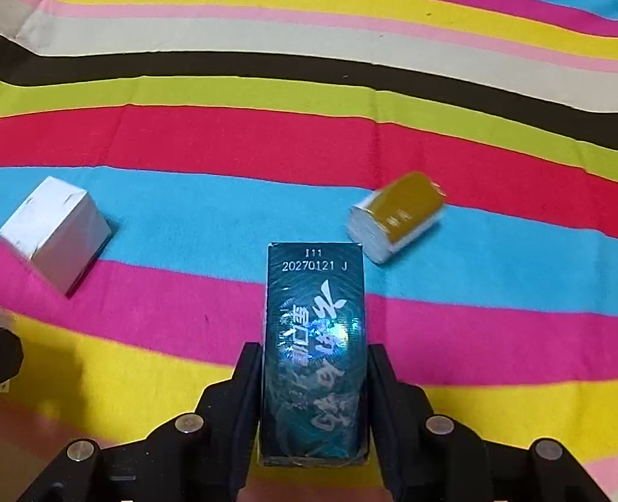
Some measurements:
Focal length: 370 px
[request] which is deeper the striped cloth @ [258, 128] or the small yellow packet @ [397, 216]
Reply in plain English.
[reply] Of the striped cloth @ [258, 128] and the small yellow packet @ [397, 216], the one sitting further away is the striped cloth.
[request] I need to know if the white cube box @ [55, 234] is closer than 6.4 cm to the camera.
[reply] no
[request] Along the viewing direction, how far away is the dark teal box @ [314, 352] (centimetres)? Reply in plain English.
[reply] Measured from the camera, the dark teal box @ [314, 352] is 10.1 cm away.
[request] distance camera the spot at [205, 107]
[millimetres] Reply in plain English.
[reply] The distance from the camera to the spot at [205, 107] is 241 mm.
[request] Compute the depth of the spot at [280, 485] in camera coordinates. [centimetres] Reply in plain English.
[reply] The z-distance from the camera to the spot at [280, 485] is 12.6 cm.
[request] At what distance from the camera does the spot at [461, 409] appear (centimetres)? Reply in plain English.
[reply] From the viewpoint of this photo, the spot at [461, 409] is 14.5 cm away.
